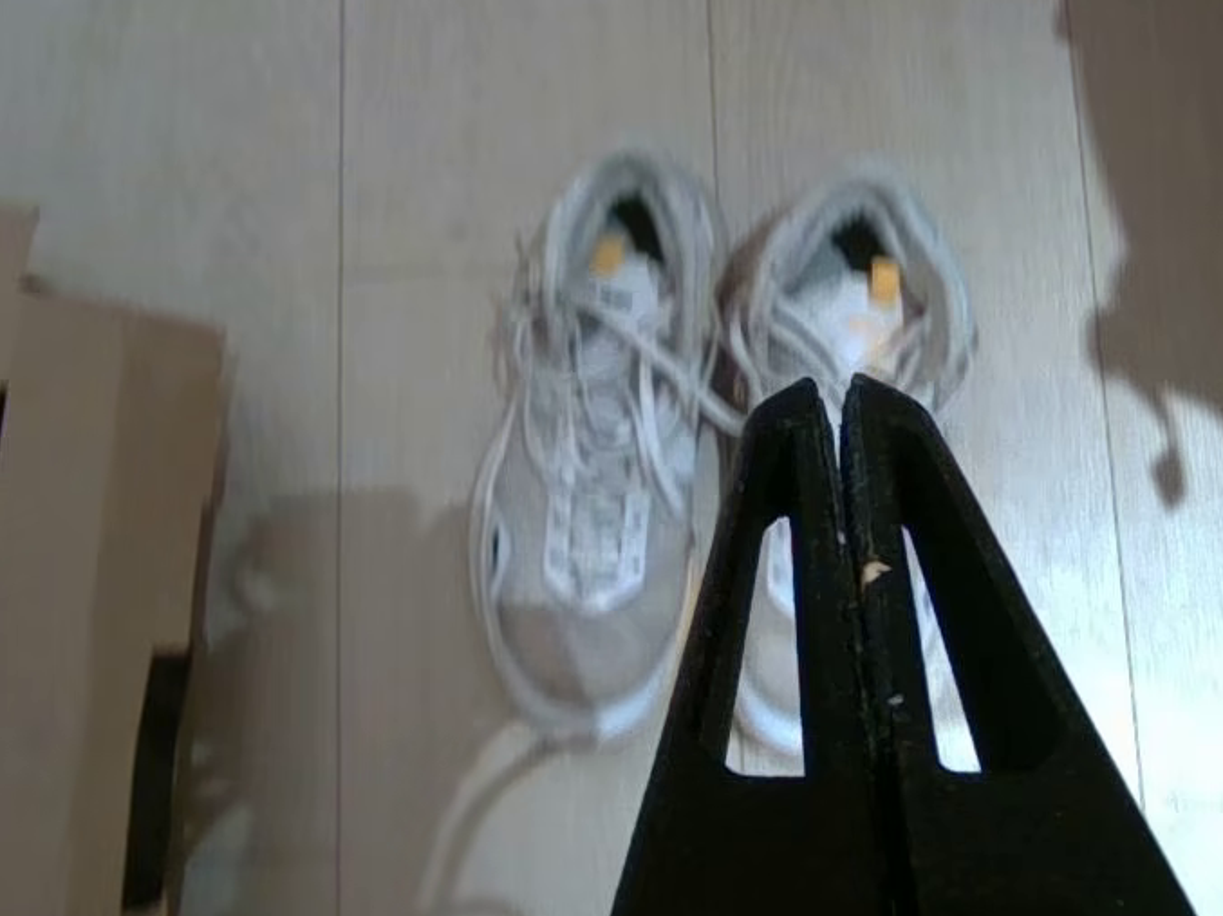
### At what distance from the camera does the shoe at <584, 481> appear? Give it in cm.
54.8

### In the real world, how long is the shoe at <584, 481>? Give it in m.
0.272

